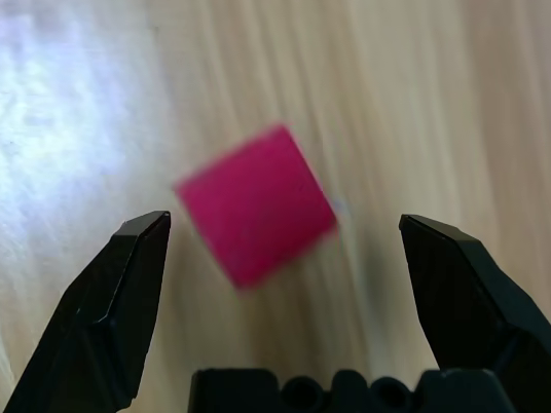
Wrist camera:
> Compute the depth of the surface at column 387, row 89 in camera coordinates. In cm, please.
17.6
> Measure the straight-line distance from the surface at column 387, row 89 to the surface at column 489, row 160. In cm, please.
6.0
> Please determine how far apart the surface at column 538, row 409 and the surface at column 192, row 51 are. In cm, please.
14.7
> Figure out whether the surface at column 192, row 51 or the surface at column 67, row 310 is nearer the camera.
surface at column 67, row 310
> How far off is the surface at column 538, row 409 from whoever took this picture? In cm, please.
7.6
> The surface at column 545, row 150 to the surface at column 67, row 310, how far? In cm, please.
21.3
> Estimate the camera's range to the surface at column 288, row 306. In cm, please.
16.8
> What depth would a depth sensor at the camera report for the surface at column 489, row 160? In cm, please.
19.1
